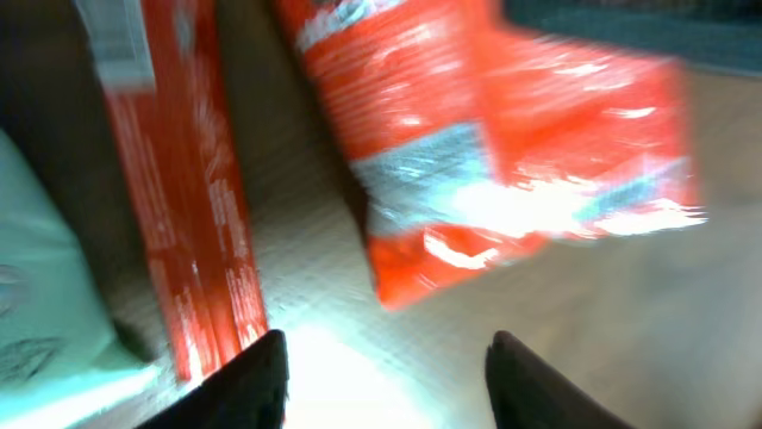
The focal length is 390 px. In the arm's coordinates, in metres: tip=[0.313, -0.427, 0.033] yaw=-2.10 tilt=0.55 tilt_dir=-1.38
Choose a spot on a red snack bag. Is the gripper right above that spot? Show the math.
Red snack bag: at (151, 35)
Where the gripper would land: (337, 308)
Offset right in the image ≈ -0.048 m
Offset up in the image ≈ 0.075 m
Image right, in the arm's axes = (cos(yaw), sin(yaw)) = (cos(-2.10), sin(-2.10)) = (-0.505, -0.863)
Image up, in the arm's axes = (-sin(yaw), cos(yaw)) = (0.863, -0.505)
Move = offset right · image right + offset up · image up = -0.048 · (-0.505, -0.863) + 0.075 · (0.863, -0.505) = (0.089, 0.004) m
Target = tip + move = (0.313, -0.427) + (0.089, 0.004) = (0.402, -0.423) m
Length of the move = √(0.089² + 0.004²) = 0.089 m
Lined up (within 0.02 m)? 0.089 ≥ 0.02, so no
